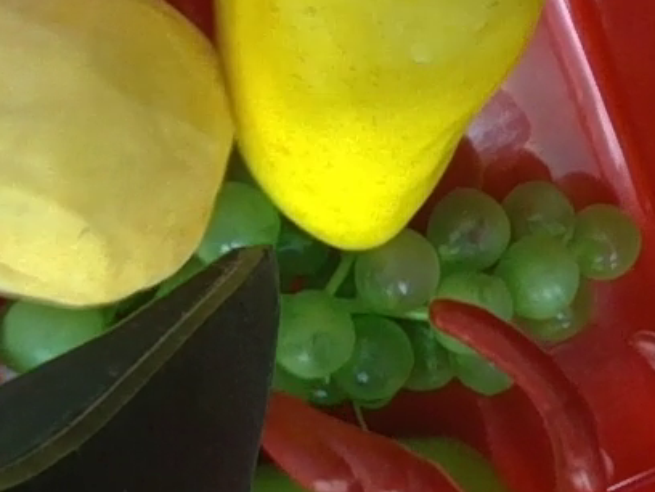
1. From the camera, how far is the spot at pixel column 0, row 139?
158mm
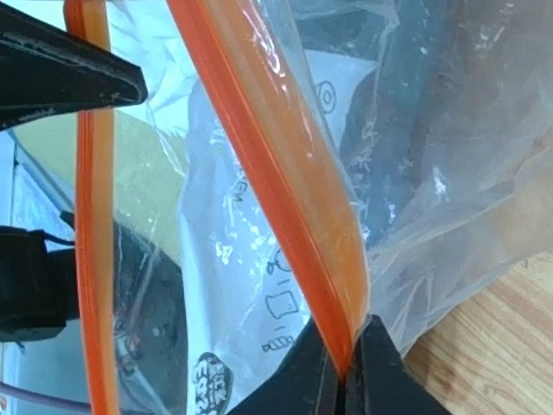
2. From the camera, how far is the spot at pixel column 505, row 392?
354mm
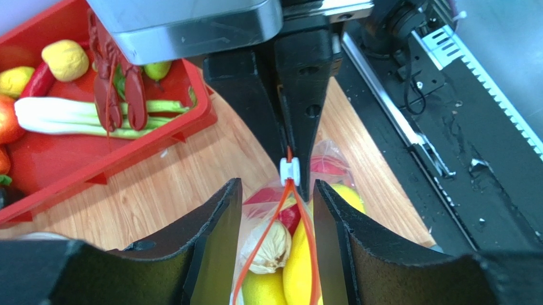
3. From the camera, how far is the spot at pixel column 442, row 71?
404mm
